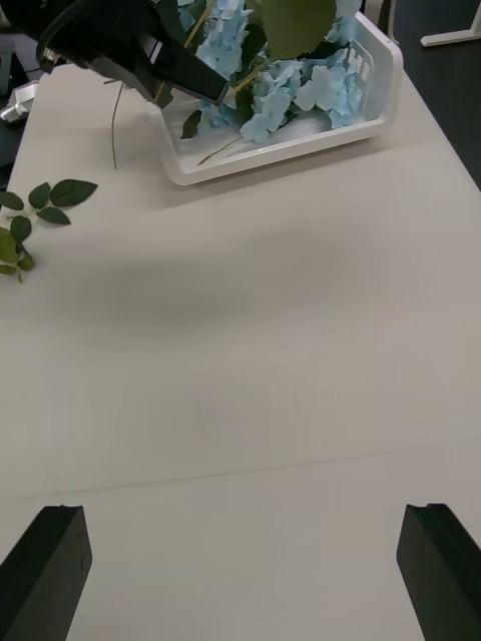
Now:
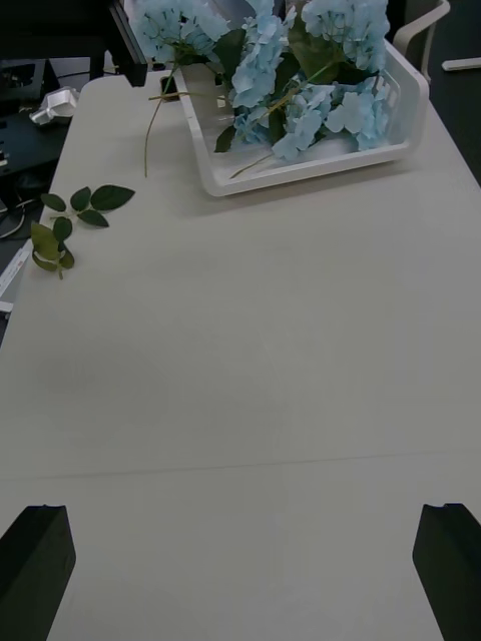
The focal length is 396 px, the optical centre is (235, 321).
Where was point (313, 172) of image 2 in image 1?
[284, 154]
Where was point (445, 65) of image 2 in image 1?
[423, 41]
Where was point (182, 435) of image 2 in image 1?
[153, 444]
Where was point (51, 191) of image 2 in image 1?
[8, 189]
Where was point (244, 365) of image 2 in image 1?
[217, 364]
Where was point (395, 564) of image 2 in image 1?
[385, 572]
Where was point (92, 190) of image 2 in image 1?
[51, 186]
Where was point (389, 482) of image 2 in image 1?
[375, 483]
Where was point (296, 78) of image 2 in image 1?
[262, 54]
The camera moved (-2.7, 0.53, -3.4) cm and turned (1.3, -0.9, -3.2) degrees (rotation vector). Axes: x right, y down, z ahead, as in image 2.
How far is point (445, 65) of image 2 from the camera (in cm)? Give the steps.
In image 1: (423, 41)
Lens distortion: too large to triangulate
Estimated depth ≈ 223.1 cm
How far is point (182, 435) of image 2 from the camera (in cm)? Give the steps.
In image 1: (153, 444)
Lens distortion: small
Without the rotation = (153, 444) rotated by (-1.3, 0.9, 3.2) degrees = (152, 449)
Parallax in x = 152 - 182 = -30 px
Pixels from centre = 152 - 235 = -83 px
Depth = (focal length * move right - pixels from centre * move ahead) / parallax = (396 * (-2.7) - (-83) * (-3.4)) / (-30) = (-1069.2 - 282.2) / (-30) = -1351.4 / (-30) = 45.0 cm
